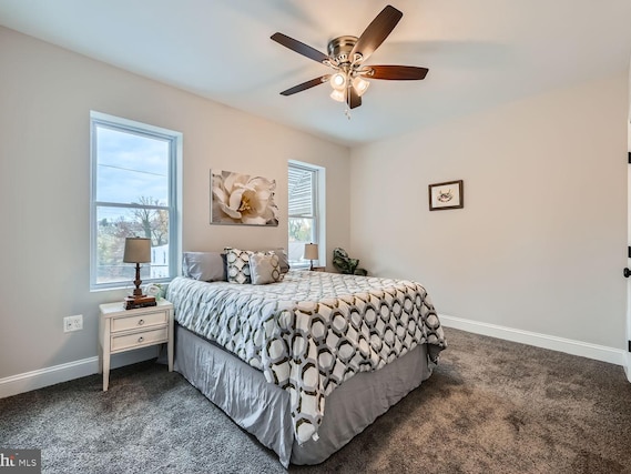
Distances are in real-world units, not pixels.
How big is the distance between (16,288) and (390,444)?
2.74m

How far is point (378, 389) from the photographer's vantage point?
1.91 metres

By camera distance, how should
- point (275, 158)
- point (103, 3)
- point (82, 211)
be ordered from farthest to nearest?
1. point (275, 158)
2. point (82, 211)
3. point (103, 3)

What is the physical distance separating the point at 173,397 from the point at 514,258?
11.3 ft

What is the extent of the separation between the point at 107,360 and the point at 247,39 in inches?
101

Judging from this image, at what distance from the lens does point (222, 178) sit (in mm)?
3342

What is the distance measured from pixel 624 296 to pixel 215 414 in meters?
3.48

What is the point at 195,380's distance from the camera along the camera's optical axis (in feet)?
7.57

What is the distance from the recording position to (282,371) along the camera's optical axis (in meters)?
1.53

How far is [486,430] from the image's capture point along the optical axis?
176cm

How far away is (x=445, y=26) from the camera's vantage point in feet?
6.85

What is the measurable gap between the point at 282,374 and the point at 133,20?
8.11 feet

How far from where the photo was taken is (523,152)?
10.5 feet

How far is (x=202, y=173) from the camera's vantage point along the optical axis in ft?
10.5

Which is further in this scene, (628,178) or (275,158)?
(275,158)

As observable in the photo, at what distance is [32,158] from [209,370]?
6.67 ft

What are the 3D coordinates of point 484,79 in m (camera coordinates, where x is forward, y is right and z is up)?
(2.79, 1.56, 1.45)

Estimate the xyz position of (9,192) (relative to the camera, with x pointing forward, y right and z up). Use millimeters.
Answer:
(2197, -2173, 315)

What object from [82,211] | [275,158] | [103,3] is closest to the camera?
[103,3]

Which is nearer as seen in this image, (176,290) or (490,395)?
(490,395)

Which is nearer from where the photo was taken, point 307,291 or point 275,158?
point 307,291

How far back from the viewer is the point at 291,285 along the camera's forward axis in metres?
2.51

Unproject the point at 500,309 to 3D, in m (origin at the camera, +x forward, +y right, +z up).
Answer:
(3.37, 2.07, -0.80)
